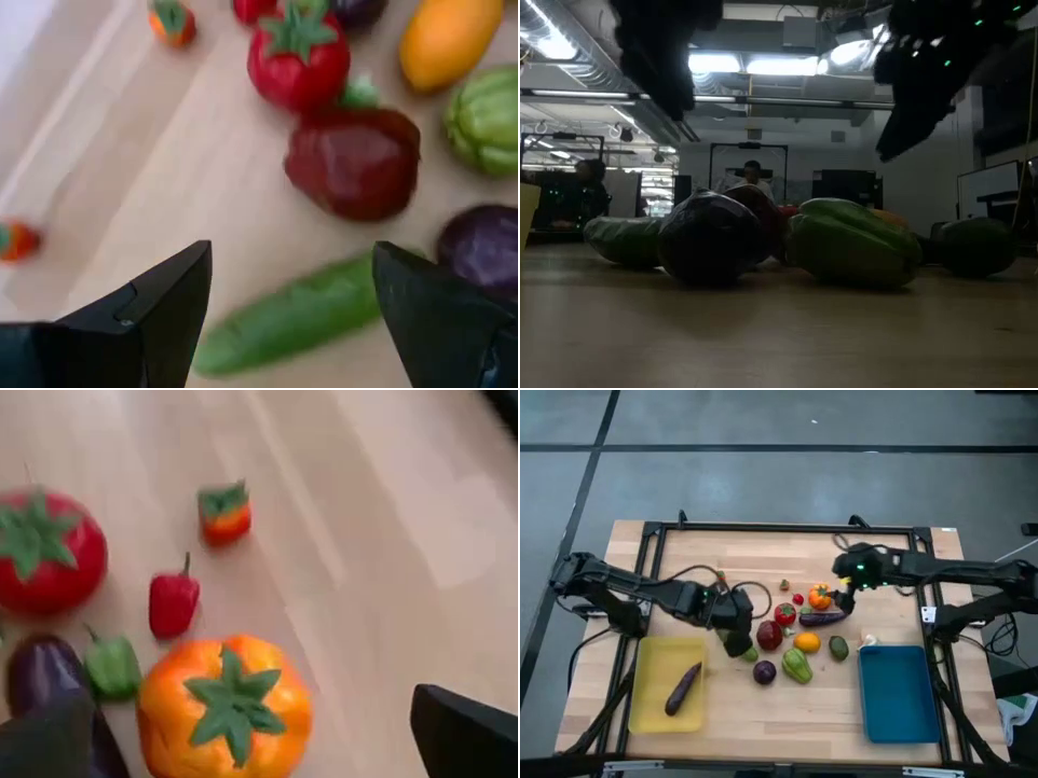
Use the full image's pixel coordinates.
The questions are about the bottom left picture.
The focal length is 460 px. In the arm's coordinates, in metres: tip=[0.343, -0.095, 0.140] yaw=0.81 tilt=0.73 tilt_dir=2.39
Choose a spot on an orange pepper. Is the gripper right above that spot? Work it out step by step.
Orange pepper: at (224, 715)
Spot straight below the gripper: (227, 755)
Error right in the image ≈ 0.000 m
Error up in the image ≈ 0.016 m
Image right, in the arm's axes = (cos(yaw), sin(yaw)) = (cos(0.81), sin(0.81)) = (0.689, 0.724)
Image up, in the arm's axes = (-sin(yaw), cos(yaw)) = (-0.724, 0.689)
Move = error right × image right + error up × image up = 0.000 × (0.689, 0.724) + 0.016 × (-0.724, 0.689) = (-0.012, 0.011) m
Target = tip + move = (0.343, -0.095) + (-0.012, 0.011) = (0.331, -0.084) m
Length of the move = √((-0.012)² + 0.011²) = 0.016 m
Lined up (within 0.02 m)? 0.016 < 0.02, so yes
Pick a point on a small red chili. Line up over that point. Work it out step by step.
Small red chili: at (172, 604)
Spot straight below the gripper: (227, 755)
Error right in the image ≈ -0.026 m
Error up in the image ≈ 0.084 m
Image right, in the arm's axes = (cos(yaw), sin(yaw)) = (cos(0.81), sin(0.81)) = (0.689, 0.724)
Image up, in the arm's axes = (-sin(yaw), cos(yaw)) = (-0.724, 0.689)
Move = error right × image right + error up × image up = -0.026 × (0.689, 0.724) + 0.084 × (-0.724, 0.689) = (-0.079, 0.039) m
Target = tip + move = (0.343, -0.095) + (-0.079, 0.039) = (0.264, -0.056) m
Length of the move = √((-0.079)² + 0.039²) = 0.088 m
Already lined up (within 0.02 m)? 0.088 ≥ 0.02, so no
